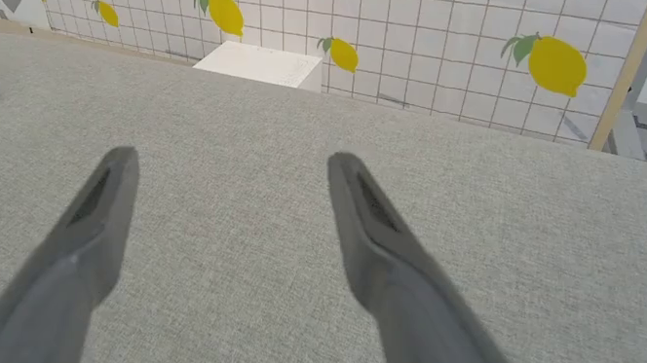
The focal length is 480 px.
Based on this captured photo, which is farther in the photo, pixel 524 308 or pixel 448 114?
pixel 448 114

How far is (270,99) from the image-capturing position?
0.39 metres

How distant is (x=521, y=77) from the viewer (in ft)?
2.74

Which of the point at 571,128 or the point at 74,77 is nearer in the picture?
the point at 74,77

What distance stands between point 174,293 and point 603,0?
73.6cm

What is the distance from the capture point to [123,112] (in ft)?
1.20

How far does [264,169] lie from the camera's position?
31.8cm

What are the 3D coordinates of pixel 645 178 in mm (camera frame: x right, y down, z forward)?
(199, -4, 351)

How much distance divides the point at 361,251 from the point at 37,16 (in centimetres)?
138.6

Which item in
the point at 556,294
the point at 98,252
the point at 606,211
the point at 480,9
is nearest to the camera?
the point at 98,252

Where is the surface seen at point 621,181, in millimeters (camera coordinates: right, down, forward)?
(182, -2, 345)

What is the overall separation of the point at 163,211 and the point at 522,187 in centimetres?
21.9

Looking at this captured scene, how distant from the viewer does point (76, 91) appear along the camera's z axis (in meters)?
0.39

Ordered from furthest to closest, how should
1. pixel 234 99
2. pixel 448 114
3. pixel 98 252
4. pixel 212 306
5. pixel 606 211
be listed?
pixel 448 114 → pixel 234 99 → pixel 606 211 → pixel 212 306 → pixel 98 252

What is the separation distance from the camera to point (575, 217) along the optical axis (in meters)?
0.31

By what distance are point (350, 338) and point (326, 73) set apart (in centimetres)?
77.3

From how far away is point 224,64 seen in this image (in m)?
0.89

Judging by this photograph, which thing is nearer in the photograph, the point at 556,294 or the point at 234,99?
the point at 556,294

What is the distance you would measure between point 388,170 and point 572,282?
0.11 metres

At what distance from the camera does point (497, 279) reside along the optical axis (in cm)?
26.7

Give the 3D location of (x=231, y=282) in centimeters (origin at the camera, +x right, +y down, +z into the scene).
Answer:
(-4.6, 5.1, 24.7)

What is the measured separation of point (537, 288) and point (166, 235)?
0.19 metres

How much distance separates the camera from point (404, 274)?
8.4 centimetres
